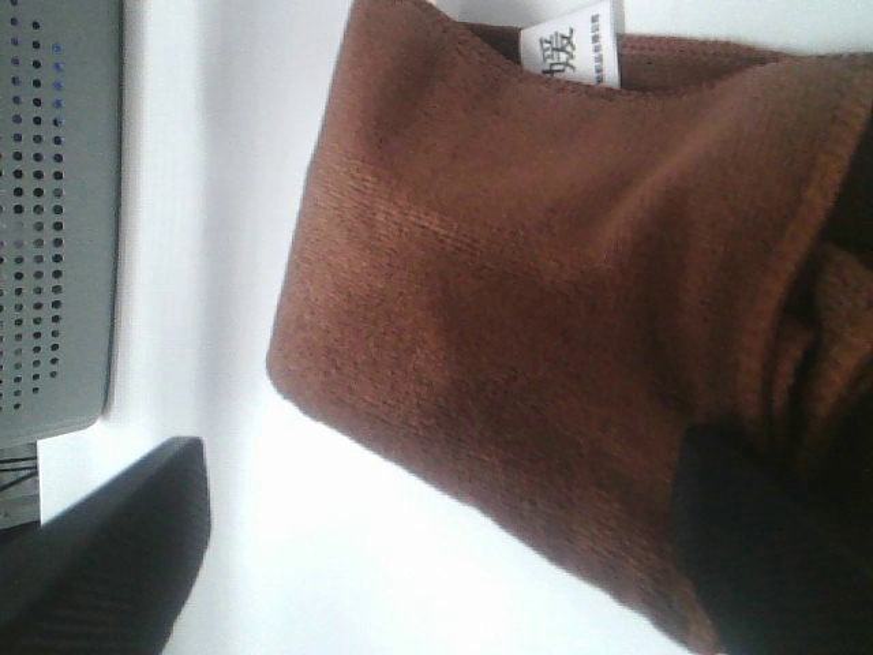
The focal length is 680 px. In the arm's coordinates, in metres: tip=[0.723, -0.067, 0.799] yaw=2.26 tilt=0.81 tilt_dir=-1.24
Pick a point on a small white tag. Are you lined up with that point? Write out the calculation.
Small white tag: at (570, 47)
Spot straight below the gripper: (606, 418)
Offset right in the picture ≈ -0.012 m
Offset up in the picture ≈ 0.088 m
Picture right, in the arm's axes = (cos(yaw), sin(yaw)) = (cos(2.26), sin(2.26)) = (-0.636, 0.772)
Picture up, in the arm's axes = (-sin(yaw), cos(yaw)) = (-0.772, -0.636)
Move = offset right · picture right + offset up · picture up = -0.012 · (-0.636, 0.772) + 0.088 · (-0.772, -0.636) = (-0.060, -0.065) m
Target = tip + move = (0.723, -0.067) + (-0.060, -0.065) = (0.663, -0.132) m
Distance to move = √((-0.060)² + (-0.065)²) = 0.088 m
Lined up (within 0.02 m)? 0.088 ≥ 0.02, so no
